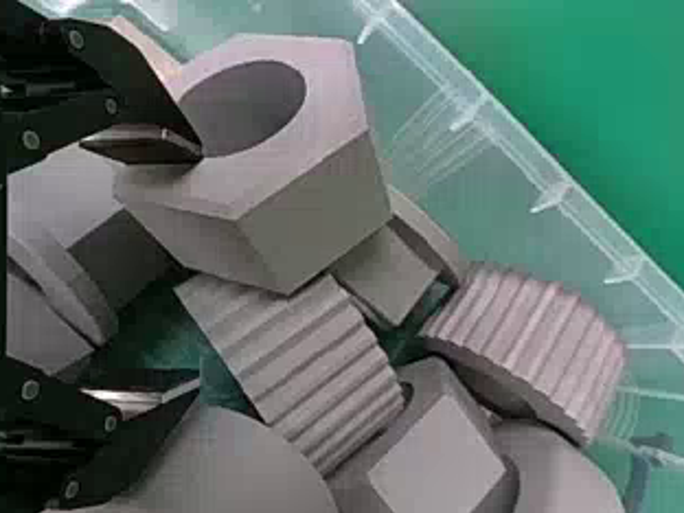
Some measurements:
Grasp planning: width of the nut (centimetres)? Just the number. 9.5
